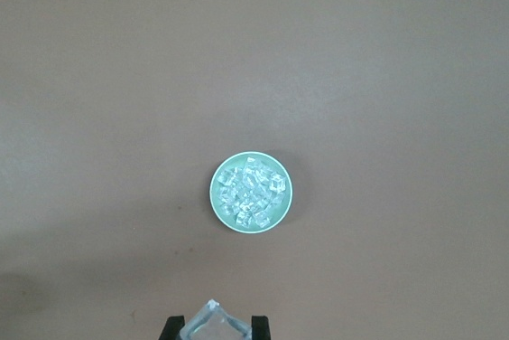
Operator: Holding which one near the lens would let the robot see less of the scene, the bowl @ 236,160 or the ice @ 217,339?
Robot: The bowl.
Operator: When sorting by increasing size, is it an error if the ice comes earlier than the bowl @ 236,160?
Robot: No.
